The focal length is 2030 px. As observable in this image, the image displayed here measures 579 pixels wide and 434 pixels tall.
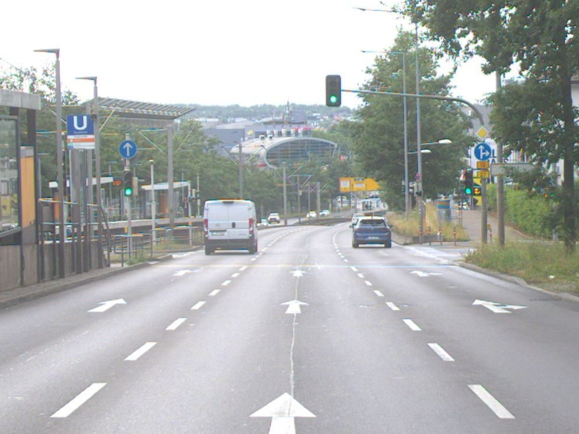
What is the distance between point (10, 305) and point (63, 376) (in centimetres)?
1291

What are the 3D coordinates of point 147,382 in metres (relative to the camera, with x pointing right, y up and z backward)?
(-1.25, -1.46, -17.96)

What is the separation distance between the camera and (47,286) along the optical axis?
37987 millimetres

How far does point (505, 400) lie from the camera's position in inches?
647

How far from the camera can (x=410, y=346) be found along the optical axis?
918 inches

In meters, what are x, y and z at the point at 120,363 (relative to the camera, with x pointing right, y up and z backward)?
(-1.69, -1.46, -20.29)

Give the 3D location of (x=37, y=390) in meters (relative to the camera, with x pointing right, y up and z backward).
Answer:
(-2.12, -1.45, -17.12)

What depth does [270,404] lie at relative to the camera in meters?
16.0

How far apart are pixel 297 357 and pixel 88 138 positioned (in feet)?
108

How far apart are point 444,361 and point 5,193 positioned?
1598 cm

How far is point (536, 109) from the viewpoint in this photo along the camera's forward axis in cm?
4809

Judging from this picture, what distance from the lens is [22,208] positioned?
39.3 m

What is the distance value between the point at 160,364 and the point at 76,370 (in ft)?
3.98

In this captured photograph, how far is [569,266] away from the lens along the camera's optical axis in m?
45.6

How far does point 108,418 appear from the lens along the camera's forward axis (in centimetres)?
1484

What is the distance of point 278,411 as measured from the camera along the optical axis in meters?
15.4
